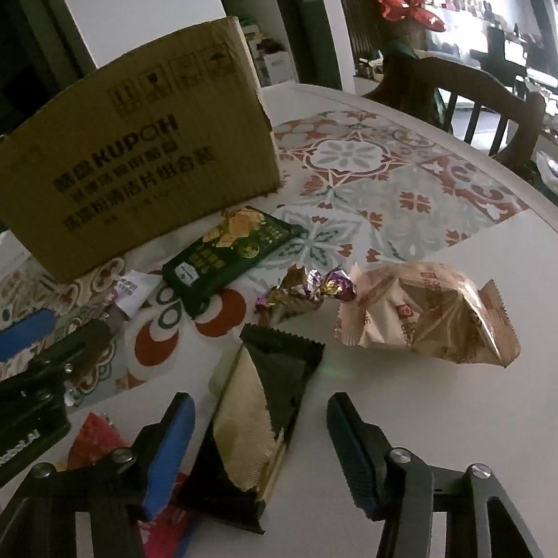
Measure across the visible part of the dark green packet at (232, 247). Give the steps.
True size: about 8.5 cm
Edges: (174, 294), (272, 217)
Size in the image = sqrt((272 - 174)^2 + (294 - 217)^2) = 125 px
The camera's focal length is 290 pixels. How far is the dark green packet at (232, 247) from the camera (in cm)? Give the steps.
Distance from the camera = focal length * true size / size in the image = 290 * 8.5 / 125 = 19.7 cm
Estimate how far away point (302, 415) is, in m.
0.13
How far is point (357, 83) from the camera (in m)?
1.64
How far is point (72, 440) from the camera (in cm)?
14.6
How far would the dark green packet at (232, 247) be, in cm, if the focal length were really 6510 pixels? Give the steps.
Distance from the camera = focal length * true size / size in the image = 6510 * 8.5 / 125 = 442.7 cm
